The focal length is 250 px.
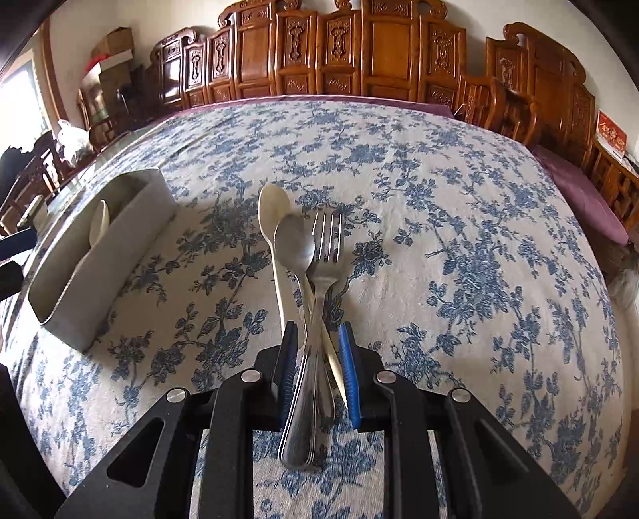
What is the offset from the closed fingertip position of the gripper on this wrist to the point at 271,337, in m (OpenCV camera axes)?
(-0.031, 0.006, 0.021)

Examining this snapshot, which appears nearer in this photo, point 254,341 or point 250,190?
point 254,341

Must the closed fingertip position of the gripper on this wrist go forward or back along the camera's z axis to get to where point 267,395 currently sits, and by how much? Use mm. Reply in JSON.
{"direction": "back", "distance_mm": 59}

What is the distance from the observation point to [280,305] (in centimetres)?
16.0

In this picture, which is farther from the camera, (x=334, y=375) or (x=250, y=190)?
(x=250, y=190)

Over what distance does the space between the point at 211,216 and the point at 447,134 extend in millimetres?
407

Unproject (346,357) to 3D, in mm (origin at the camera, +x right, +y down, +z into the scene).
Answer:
(11, 35, 92)

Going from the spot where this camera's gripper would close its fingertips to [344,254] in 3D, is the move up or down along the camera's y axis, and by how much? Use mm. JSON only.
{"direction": "up", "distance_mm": 48}

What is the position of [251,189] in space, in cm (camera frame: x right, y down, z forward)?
(-7.3, -8.8, 25.4)

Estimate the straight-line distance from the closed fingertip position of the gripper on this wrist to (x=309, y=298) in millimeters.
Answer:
39

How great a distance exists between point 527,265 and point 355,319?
17.8 cm

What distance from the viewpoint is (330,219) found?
0.702 feet

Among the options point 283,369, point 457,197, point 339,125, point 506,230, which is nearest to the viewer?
point 283,369

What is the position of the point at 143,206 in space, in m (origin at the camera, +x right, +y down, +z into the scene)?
(-0.171, -0.062, 0.191)

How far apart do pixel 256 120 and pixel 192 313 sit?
0.42 metres

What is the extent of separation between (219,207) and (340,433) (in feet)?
0.76

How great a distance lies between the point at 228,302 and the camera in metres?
0.17

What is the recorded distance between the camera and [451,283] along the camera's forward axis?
16.5 centimetres

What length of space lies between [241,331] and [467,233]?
0.21 meters

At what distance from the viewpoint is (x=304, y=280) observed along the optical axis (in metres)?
0.17

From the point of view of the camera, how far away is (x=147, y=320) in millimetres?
160

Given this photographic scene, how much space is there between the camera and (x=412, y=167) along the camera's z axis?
268 mm

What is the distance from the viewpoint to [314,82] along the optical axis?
0.94 m

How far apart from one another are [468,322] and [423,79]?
44.66 inches

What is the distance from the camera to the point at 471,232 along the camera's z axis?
0.645ft

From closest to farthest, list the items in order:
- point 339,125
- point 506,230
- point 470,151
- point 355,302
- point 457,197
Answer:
point 355,302 → point 506,230 → point 457,197 → point 470,151 → point 339,125
